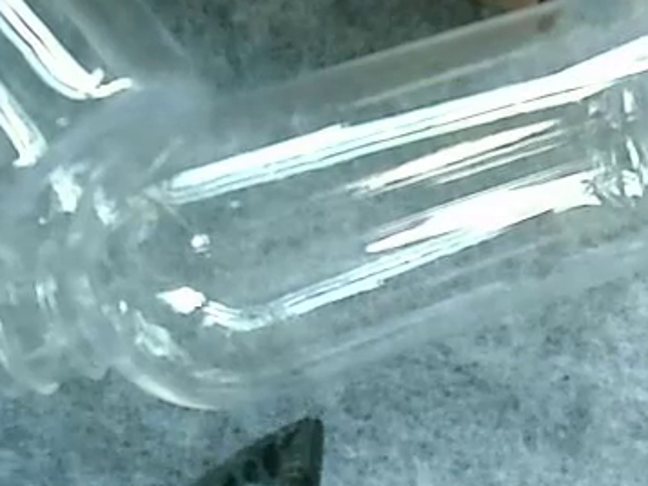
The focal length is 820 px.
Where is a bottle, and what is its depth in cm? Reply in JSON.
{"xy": [353, 211], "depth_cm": 13.3}
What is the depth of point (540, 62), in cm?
14.2
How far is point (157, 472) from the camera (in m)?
0.129
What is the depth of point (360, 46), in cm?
14.0
